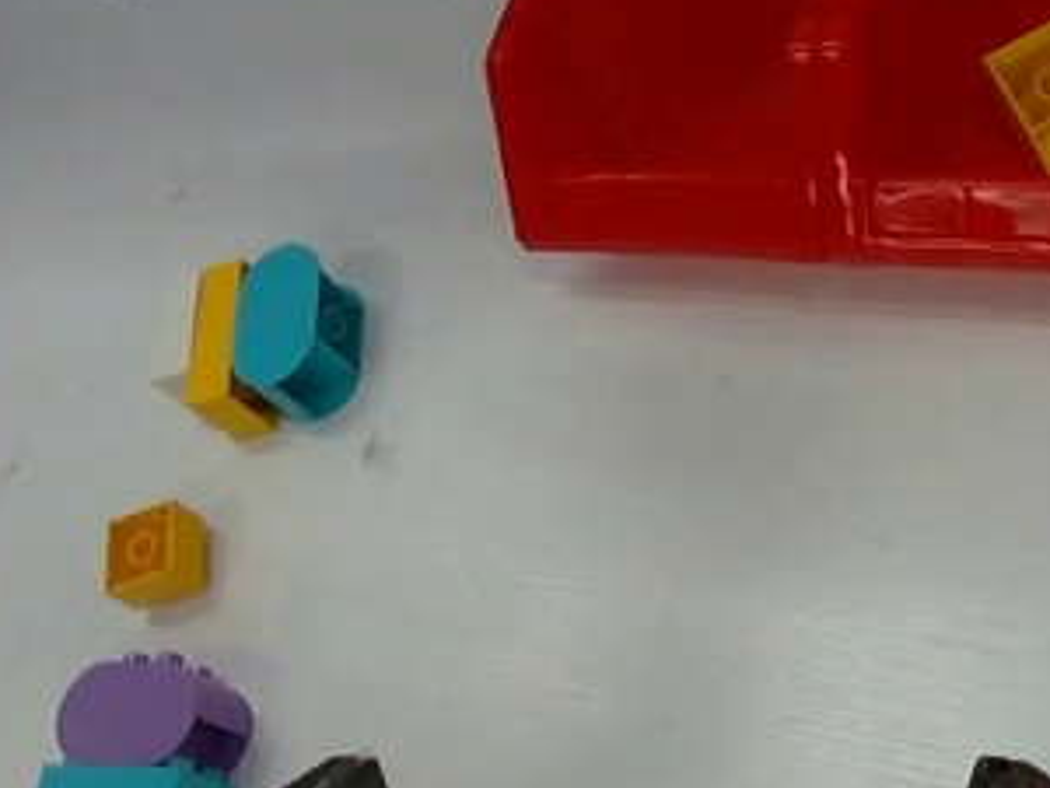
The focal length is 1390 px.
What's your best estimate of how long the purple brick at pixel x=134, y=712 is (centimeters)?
6.7 cm

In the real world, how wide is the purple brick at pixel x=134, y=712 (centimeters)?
3.8 cm

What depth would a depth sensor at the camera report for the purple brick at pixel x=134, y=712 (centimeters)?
48.1 cm

